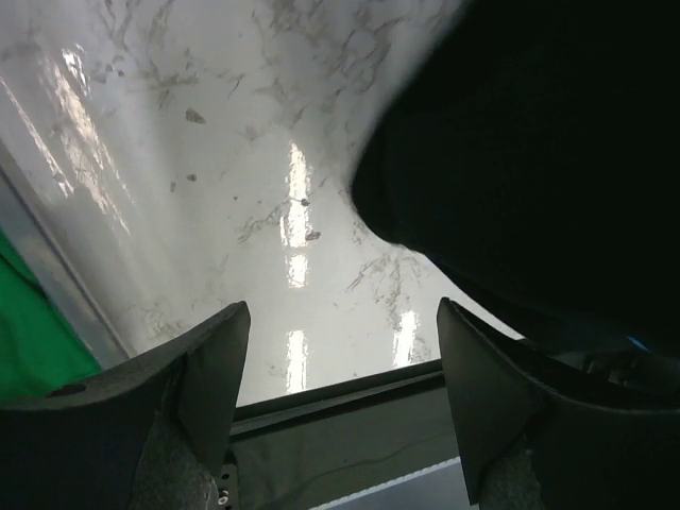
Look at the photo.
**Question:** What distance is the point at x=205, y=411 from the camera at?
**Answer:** The point at x=205, y=411 sits about 101 mm away.

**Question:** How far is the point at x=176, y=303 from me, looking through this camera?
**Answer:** Somewhere near 266 mm.

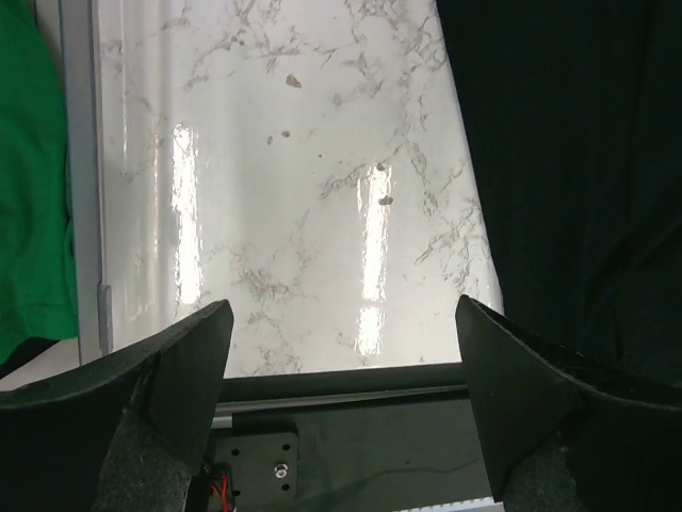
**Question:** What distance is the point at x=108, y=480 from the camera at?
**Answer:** The point at x=108, y=480 sits about 72 mm away.

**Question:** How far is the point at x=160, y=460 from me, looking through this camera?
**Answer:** Somewhere near 92 mm.

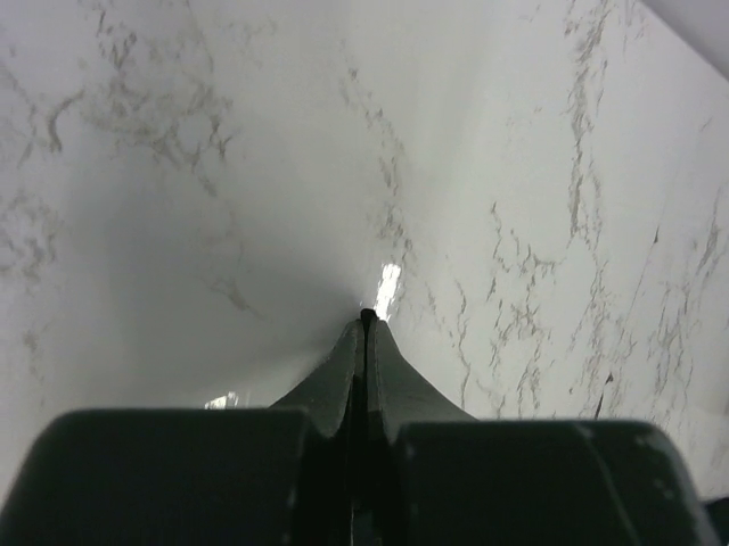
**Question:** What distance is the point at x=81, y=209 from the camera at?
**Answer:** The point at x=81, y=209 sits about 104 mm away.

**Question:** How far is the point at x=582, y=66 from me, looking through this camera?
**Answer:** Somewhere near 177 mm.

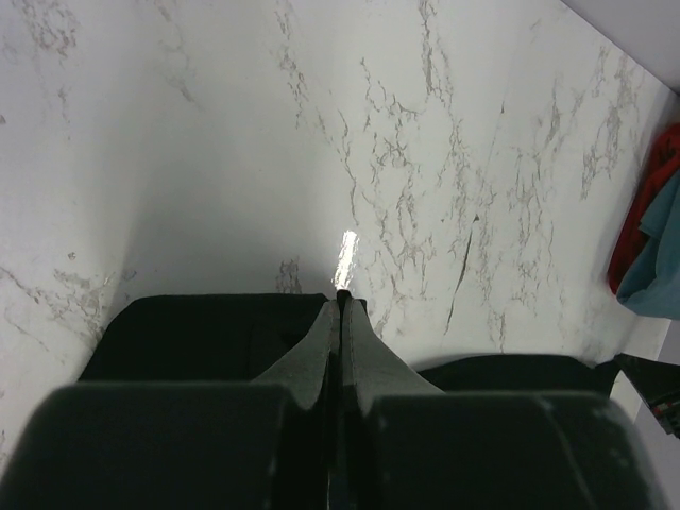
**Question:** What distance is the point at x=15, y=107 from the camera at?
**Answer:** The point at x=15, y=107 sits about 163 mm away.

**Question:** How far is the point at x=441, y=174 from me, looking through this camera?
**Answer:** Somewhere near 296 mm.

